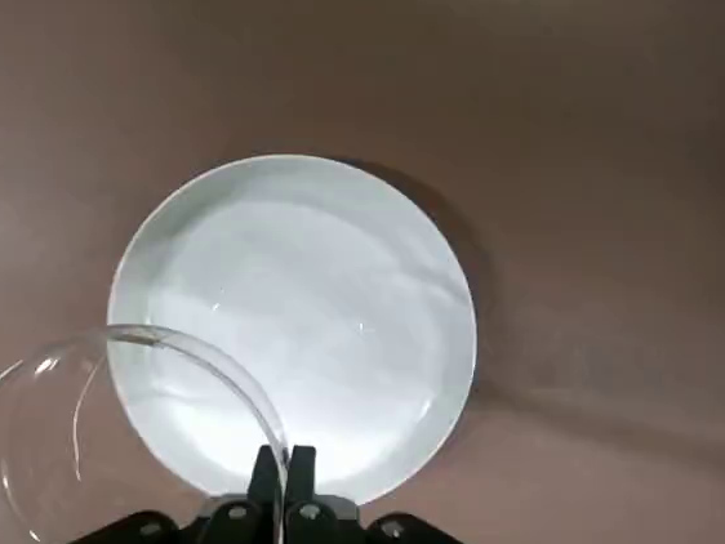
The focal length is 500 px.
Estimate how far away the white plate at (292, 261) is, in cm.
24.9
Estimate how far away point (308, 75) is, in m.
0.24
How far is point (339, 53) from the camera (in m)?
0.24
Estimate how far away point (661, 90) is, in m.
0.23
